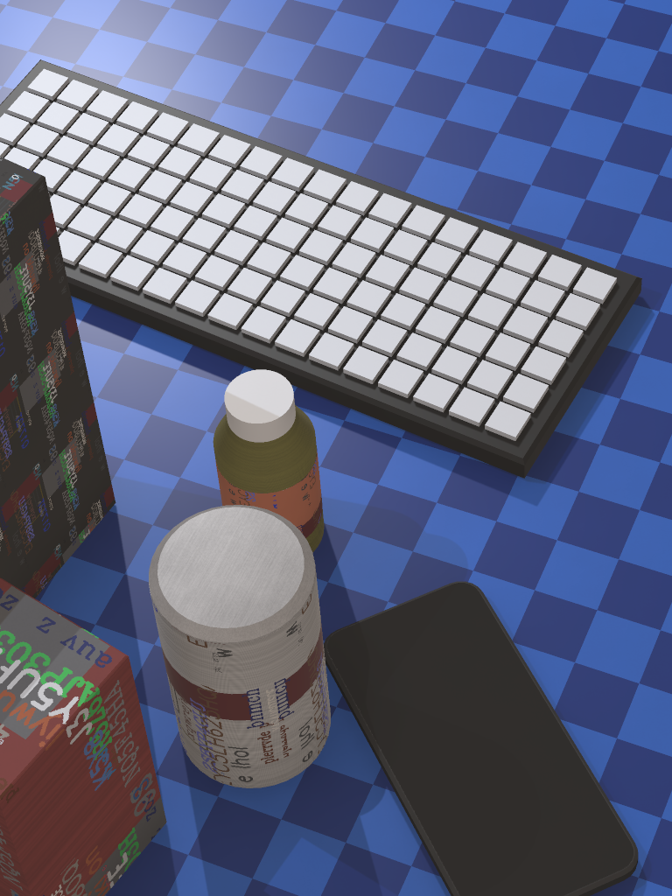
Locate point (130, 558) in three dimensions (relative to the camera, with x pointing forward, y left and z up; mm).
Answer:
(1054, 95, -51)

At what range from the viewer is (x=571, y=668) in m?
1.00

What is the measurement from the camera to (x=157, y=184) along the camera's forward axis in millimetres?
1176

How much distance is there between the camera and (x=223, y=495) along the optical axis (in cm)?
102.2

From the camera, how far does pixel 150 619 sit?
1033 millimetres

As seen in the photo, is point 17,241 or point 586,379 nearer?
point 17,241

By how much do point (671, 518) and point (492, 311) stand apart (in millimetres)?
140

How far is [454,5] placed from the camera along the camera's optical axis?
50.12 inches

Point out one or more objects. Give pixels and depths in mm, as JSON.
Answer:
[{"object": "can", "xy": [242, 644], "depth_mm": 884}, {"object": "keyboard", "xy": [314, 269], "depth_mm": 1134}]

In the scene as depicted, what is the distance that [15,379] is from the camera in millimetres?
946

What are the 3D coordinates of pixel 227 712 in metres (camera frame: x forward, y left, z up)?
(0.924, 0.044, -0.107)

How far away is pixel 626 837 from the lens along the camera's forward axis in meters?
0.94

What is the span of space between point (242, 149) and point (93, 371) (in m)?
0.15

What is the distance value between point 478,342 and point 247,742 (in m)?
0.26

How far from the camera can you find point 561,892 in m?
0.93

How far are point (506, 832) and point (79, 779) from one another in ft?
0.61

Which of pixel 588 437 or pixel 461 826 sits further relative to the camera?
pixel 588 437

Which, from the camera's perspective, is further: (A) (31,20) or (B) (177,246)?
(A) (31,20)
